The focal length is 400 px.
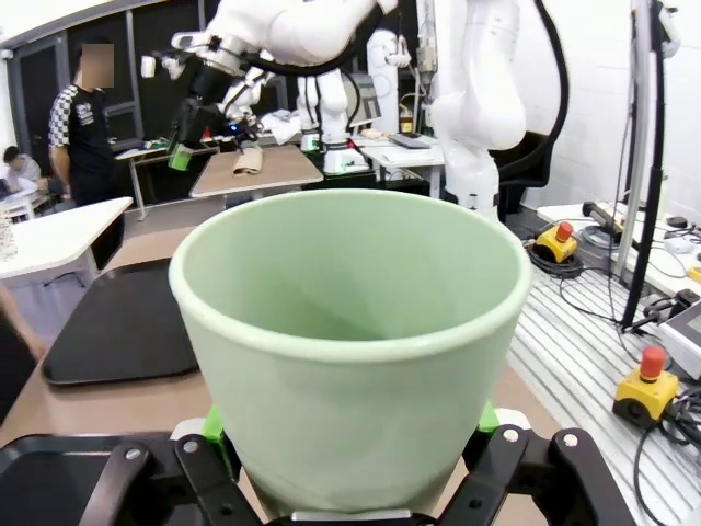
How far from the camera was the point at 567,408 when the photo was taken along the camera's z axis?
0.488 metres

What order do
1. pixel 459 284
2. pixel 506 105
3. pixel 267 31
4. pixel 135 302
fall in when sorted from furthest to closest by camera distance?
pixel 506 105 → pixel 135 302 → pixel 267 31 → pixel 459 284

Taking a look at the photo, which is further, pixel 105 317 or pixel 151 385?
pixel 105 317

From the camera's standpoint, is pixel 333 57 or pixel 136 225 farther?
pixel 136 225

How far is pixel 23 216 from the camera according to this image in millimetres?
2484

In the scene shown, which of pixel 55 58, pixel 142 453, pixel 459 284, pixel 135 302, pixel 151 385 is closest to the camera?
pixel 142 453

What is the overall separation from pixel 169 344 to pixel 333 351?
457 millimetres

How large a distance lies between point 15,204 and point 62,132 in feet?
5.415

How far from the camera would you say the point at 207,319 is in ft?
0.222

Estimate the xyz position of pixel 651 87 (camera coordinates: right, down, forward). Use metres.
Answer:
(1.722, -1.042, 1.616)

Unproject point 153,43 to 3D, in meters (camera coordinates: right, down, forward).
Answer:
(-2.183, -2.520, 3.535)

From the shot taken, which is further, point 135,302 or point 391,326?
point 135,302

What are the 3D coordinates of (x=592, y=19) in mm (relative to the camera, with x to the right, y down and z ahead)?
(1746, -1804, 2059)

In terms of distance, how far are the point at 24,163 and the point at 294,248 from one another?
4.129 metres

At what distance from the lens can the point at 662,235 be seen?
92.5 centimetres

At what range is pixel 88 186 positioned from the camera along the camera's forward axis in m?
1.735

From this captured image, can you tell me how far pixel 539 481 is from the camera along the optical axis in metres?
0.090

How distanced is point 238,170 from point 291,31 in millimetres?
1499

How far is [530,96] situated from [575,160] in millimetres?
732

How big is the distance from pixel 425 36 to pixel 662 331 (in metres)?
4.431

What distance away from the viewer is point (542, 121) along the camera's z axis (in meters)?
2.850

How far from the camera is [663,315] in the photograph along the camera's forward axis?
2.016 ft

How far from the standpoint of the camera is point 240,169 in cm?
188.5
